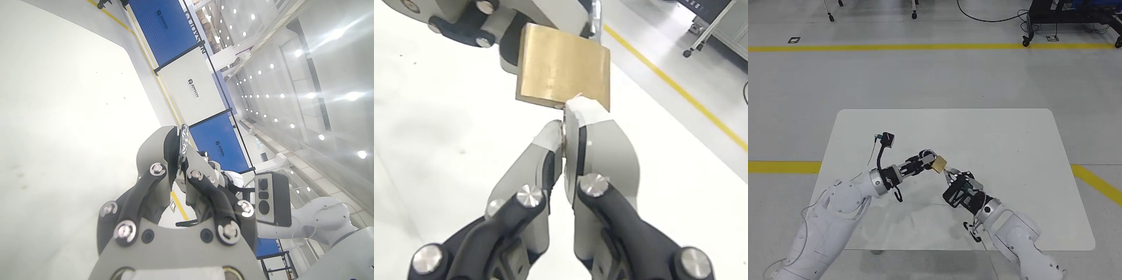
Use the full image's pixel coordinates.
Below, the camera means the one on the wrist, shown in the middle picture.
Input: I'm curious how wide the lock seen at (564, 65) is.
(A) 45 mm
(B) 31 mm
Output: A
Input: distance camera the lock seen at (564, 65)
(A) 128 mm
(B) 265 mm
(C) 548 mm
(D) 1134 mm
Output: A
